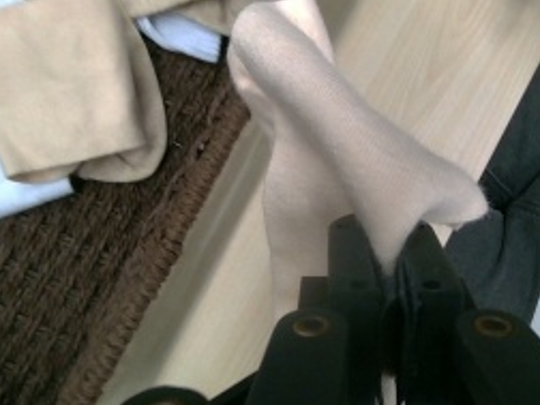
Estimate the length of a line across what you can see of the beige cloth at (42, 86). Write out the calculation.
Actual span: about 8.5 cm
Opposite edges: (31, 2), (55, 176)
Apparent span = sqrt((55 - 31)^2 + (176 - 2)^2) = 176 px
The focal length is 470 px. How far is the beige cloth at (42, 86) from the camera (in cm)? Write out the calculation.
Depth = focal length * actual span / apparent span = 470 * 8.5 / 176 = 22.7 cm
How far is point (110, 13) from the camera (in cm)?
23.2
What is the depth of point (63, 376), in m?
0.266
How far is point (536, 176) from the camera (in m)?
0.452
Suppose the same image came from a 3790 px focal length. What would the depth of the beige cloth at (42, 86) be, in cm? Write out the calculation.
Depth = focal length * actual span / apparent span = 3790 * 8.5 / 176 = 183.0 cm
